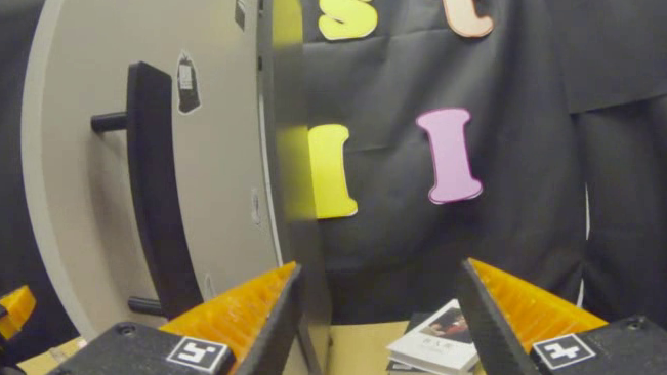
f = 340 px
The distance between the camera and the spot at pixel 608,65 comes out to 589 millimetres.
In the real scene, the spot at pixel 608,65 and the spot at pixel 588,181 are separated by 397 millimetres, point to point.
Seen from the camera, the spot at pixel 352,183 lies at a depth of 953 millimetres.
